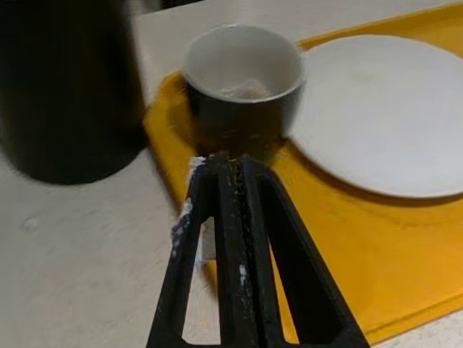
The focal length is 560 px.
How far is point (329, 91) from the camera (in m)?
0.518
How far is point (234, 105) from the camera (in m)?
0.383
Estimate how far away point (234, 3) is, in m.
0.641
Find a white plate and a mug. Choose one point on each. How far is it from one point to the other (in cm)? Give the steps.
White plate: pixel (407, 127), depth ≈ 48.9 cm
Mug: pixel (244, 73), depth ≈ 45.6 cm
Gap in the image plane ≈ 15.2 cm
Depth gap = 48.9 - 45.6 = 3.3 cm
Distance = √(gap in the image plane² + depth gap²) = √(15.2² + 3.3²) = 15.6 cm
